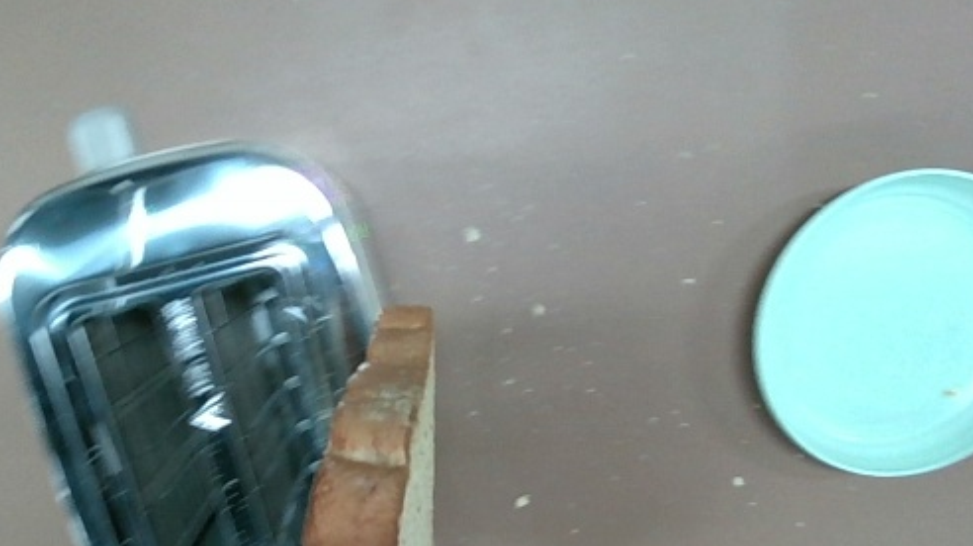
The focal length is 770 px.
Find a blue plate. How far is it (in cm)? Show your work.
Pixel: (890, 349)
Endpoints: (890, 175), (890, 475)
Size in pixels = 475 - 175 = 300 px
Actual size ≈ 19.8 cm
Depth = focal length × actual size / size in pixels = 770 × 19.8 / 300 = 50.8 cm
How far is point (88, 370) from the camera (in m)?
0.323
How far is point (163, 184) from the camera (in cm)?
30.6
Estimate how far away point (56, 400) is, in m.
0.322
